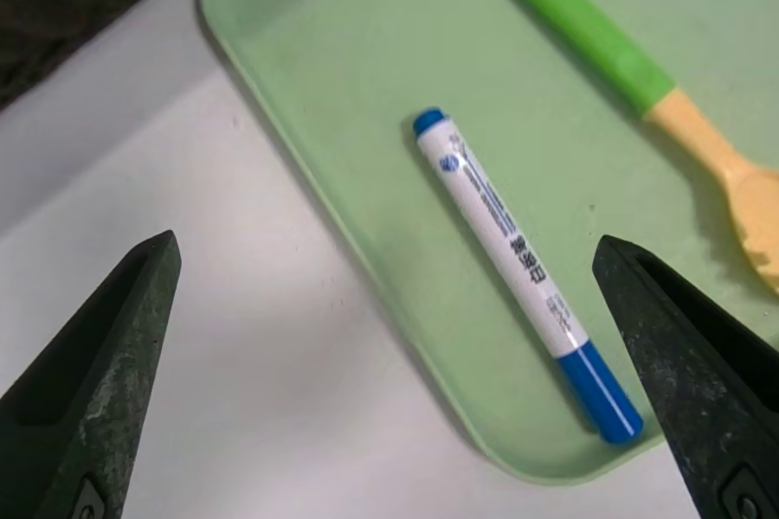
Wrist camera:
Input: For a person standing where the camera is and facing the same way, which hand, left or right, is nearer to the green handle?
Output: Right
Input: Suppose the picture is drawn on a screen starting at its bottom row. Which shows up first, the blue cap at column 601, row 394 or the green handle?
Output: The blue cap
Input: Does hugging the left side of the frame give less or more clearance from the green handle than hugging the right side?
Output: More
